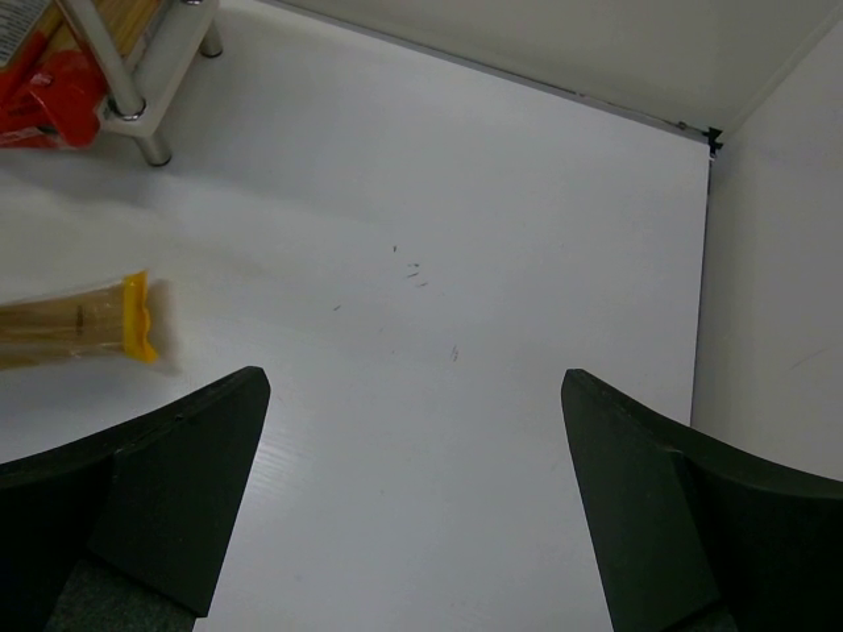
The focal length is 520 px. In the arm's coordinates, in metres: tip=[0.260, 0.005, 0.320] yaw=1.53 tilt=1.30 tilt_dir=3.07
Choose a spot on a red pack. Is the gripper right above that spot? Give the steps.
Red pack: pixel (46, 92)
Spot straight below the gripper: (380, 487)
Offset right in the picture ≈ -0.282 m
Offset up in the picture ≈ 0.278 m
Picture right, in the arm's axes = (cos(yaw), sin(yaw)) = (cos(1.53), sin(1.53)) = (0.041, 0.999)
Picture up, in the arm's axes = (-sin(yaw), cos(yaw)) = (-0.999, 0.041)
Move = offset right × picture right + offset up × picture up = -0.282 × (0.041, 0.999) + 0.278 × (-0.999, 0.041) = (-0.289, -0.270) m
New position = tip + move = (0.260, 0.005) + (-0.289, -0.270) = (-0.029, -0.265) m
Length of the move = √((-0.289)² + (-0.270)²) = 0.396 m
Lined up (within 0.02 m)? 0.396 ≥ 0.02, so no
